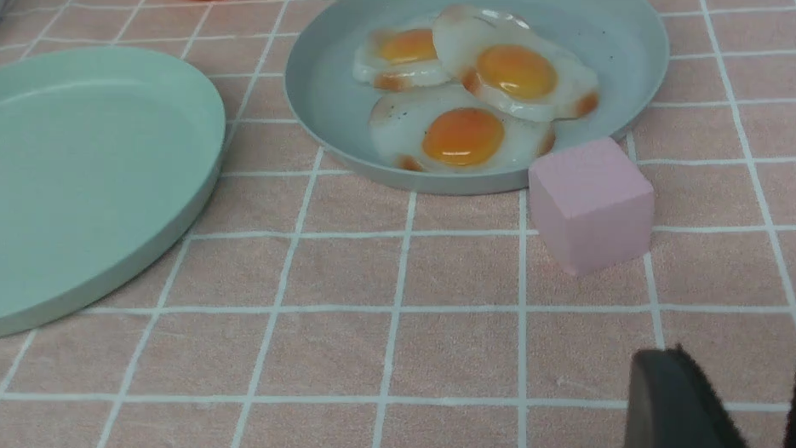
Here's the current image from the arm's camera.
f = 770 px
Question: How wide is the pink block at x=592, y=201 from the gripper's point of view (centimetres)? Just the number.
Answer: 4.8

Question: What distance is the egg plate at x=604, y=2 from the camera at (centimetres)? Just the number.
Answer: 41.8

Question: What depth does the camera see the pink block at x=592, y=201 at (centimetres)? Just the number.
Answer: 27.6

